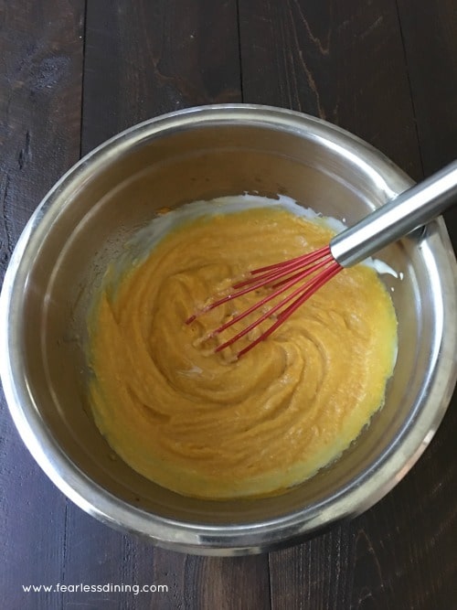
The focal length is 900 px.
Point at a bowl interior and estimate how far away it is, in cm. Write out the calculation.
Position in the image: (171, 187)
Endpoints: (21, 305), (430, 272)
Size in the image = sqrt((430 - 21)**2 + (305 - 272)**2) = 410 px
True size ~ 20.0 cm
Depth = focal length * true size / size in the image = 900 * 20.0 / 410 = 43.9 cm
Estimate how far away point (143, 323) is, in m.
0.47
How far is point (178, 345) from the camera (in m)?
0.47
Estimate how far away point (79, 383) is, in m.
0.45
